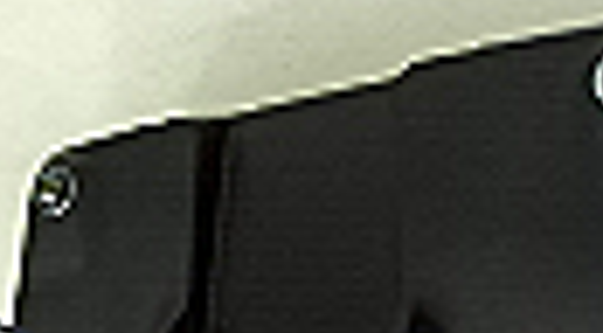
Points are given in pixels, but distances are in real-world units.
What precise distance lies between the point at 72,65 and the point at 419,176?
2.566ft

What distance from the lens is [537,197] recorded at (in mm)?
436

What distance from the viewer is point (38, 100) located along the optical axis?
1.079m

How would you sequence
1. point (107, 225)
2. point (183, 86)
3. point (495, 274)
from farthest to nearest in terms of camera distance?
1. point (183, 86)
2. point (107, 225)
3. point (495, 274)

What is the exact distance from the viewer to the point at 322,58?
33.90 inches

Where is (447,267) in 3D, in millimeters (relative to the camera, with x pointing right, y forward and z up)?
(101, 444, -71)

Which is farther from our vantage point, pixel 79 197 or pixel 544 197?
pixel 79 197

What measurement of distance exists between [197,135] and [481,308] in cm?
30.2

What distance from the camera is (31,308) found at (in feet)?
2.057

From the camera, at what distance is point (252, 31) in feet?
2.999

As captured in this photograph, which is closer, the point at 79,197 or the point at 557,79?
the point at 557,79

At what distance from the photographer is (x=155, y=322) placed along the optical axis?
21.44 inches

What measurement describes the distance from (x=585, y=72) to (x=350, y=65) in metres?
0.426

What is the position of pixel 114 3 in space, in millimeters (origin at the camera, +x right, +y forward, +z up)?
(-316, 1045, 276)

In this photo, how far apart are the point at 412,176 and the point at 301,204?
12.3cm

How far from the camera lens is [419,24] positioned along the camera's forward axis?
2.669 ft

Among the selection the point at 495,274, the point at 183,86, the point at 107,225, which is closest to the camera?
the point at 495,274

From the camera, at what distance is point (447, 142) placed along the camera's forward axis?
0.469 metres

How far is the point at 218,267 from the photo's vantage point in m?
0.568

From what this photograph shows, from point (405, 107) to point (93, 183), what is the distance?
33.3cm

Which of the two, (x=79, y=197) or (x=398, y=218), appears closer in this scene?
(x=398, y=218)

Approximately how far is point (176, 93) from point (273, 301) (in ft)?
1.654

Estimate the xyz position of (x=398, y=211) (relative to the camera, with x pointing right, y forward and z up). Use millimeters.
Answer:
(71, 468, -33)
